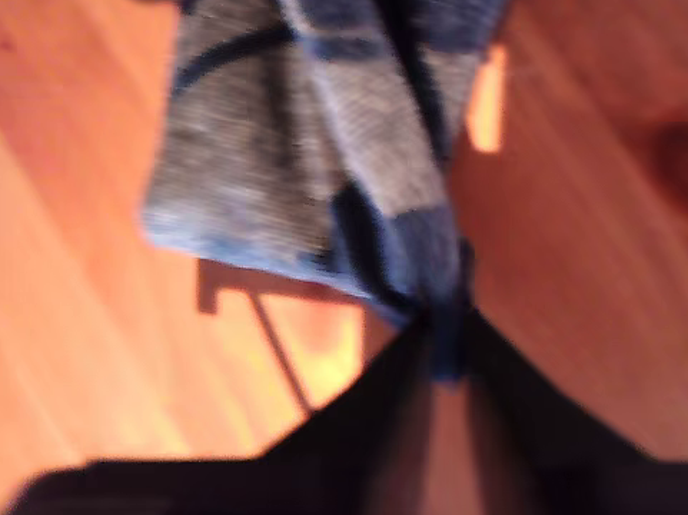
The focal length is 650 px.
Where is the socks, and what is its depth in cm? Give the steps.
Location: (259, 133)
Edges: (176, 49), (468, 99)
Size in pixels = sqrt((468 - 176)^2 + (99 - 49)^2) = 296 px
Physical size: about 6.5 cm
Depth = focal length * physical size / size in pixels = 650 * 6.5 / 296 = 14.3 cm
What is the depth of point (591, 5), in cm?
14.0
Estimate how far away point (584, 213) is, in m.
0.145
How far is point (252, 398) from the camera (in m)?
0.175
